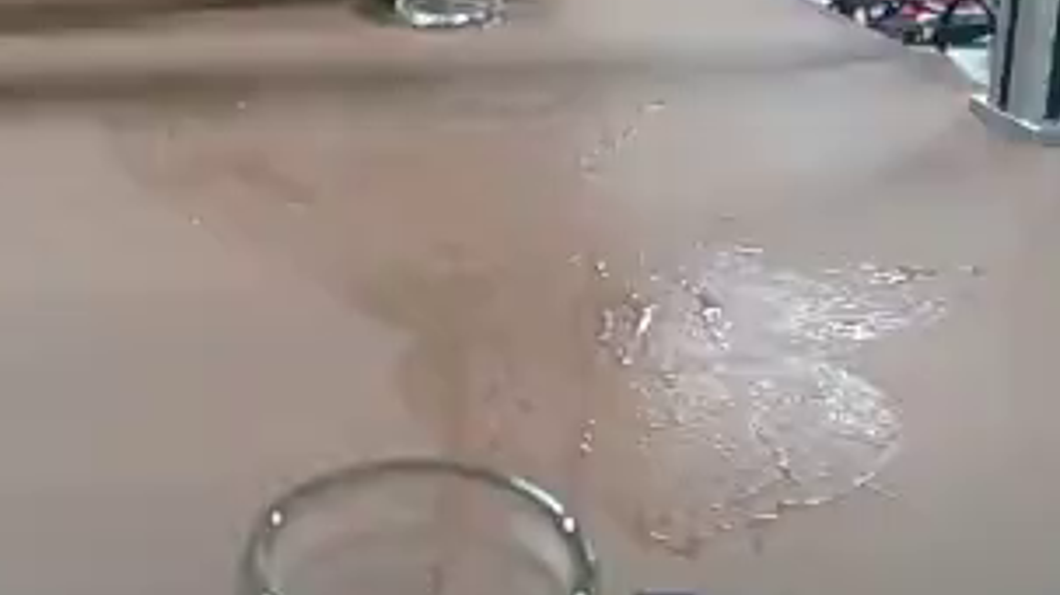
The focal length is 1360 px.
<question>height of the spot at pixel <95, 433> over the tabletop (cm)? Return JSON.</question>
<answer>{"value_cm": 0.0}</answer>
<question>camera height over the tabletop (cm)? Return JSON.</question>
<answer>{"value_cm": 21.9}</answer>
